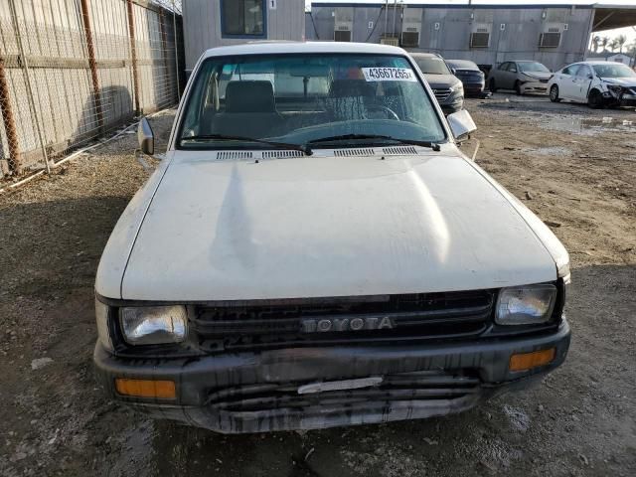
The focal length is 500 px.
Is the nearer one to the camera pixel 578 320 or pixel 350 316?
pixel 350 316

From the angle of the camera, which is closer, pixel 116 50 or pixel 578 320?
pixel 578 320

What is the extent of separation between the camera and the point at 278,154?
111 inches

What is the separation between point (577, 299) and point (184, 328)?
119 inches

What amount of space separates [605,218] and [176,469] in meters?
5.11

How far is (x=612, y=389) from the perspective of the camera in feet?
8.84

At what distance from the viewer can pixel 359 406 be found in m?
1.92

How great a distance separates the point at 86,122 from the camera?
27.0 feet

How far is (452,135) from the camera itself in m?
3.17

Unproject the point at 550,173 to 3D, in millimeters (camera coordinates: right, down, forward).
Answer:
(3399, -954, 7332)

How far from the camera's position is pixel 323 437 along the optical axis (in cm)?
232

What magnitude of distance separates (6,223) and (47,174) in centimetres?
174

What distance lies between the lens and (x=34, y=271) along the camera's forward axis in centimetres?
393

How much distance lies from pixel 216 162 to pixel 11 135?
4.50 m

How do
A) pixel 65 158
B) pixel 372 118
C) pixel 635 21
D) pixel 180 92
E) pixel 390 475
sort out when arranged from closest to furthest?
pixel 390 475 < pixel 372 118 < pixel 65 158 < pixel 180 92 < pixel 635 21

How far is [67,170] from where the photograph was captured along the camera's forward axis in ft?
22.0

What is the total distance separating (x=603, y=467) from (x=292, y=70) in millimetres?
2717

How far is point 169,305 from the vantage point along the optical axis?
1746 mm

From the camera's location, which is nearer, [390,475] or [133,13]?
[390,475]

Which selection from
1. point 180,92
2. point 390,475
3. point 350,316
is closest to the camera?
point 350,316

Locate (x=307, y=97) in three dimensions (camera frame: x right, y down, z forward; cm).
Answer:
(-7, -89, 317)

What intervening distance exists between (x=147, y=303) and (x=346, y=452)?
114cm

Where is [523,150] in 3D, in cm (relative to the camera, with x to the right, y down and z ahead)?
(370, -159, 902)
